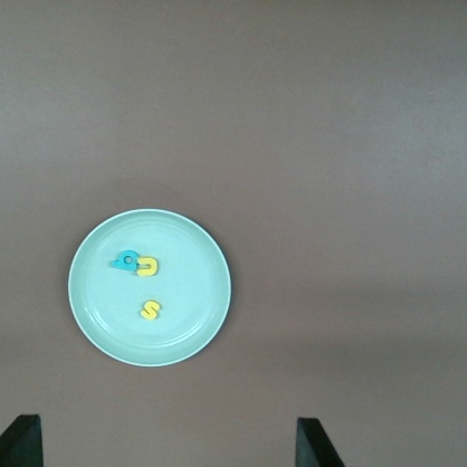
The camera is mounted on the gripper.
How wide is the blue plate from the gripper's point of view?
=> Something like 0.20 m.
